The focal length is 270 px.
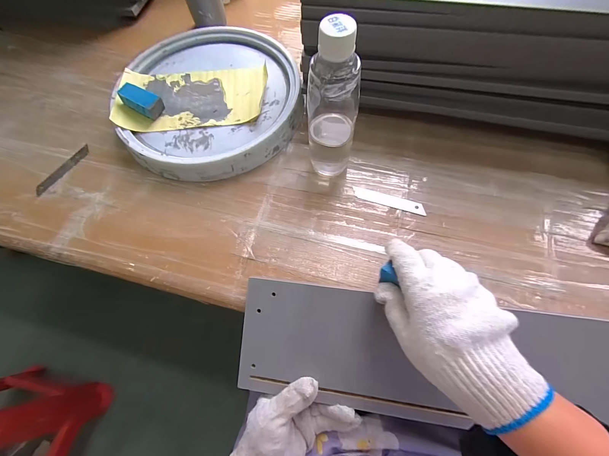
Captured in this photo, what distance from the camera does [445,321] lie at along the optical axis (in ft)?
0.650

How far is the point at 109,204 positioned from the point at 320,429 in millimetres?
407

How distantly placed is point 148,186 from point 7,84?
39.2cm

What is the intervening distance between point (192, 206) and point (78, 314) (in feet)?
3.452

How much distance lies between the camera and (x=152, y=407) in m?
1.018

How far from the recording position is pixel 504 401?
0.175 metres

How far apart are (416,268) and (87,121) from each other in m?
0.549

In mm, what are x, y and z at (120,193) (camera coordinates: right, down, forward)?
(-269, -50, 393)

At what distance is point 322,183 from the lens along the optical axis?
390mm

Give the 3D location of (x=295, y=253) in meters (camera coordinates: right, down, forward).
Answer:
(-0.012, 0.033, 0.348)

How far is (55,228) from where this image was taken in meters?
0.369

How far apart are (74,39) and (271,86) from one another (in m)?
0.468

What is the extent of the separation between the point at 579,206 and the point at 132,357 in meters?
1.256

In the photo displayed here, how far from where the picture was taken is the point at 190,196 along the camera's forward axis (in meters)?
0.386

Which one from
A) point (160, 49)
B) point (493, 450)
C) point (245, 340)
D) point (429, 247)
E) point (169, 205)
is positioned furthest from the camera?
point (160, 49)

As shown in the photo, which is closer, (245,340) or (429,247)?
(245,340)

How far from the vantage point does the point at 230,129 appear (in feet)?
1.336

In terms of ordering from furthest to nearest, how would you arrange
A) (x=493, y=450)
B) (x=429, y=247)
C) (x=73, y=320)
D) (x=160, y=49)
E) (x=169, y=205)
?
(x=73, y=320)
(x=160, y=49)
(x=169, y=205)
(x=429, y=247)
(x=493, y=450)

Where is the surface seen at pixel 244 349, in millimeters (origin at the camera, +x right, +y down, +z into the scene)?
(-69, 141, 313)

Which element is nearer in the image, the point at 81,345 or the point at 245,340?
the point at 245,340

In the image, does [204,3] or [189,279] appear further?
[204,3]

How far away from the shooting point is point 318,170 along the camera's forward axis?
39.9 cm

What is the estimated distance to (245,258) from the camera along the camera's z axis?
349 millimetres
